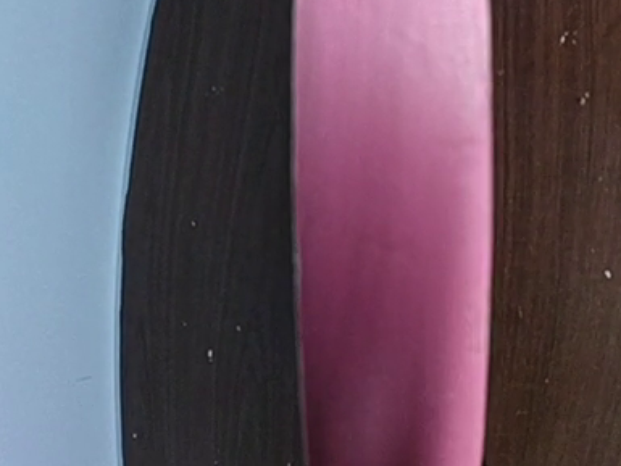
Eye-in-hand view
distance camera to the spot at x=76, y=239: 0.641 metres
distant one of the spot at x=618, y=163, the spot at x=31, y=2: The spot at x=31, y=2
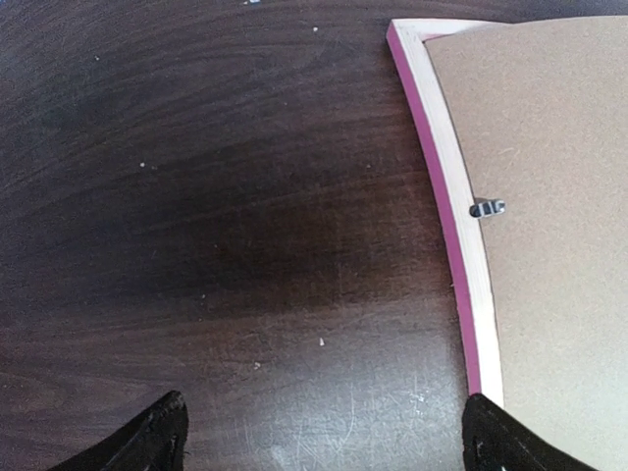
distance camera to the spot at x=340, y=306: 0.180 metres
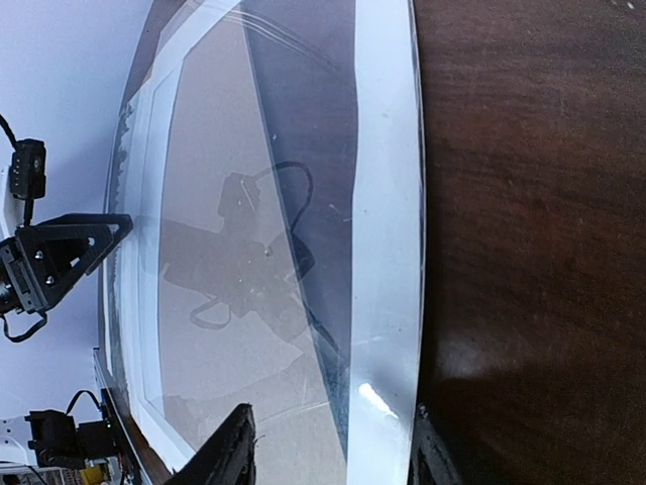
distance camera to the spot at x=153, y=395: 0.259 metres
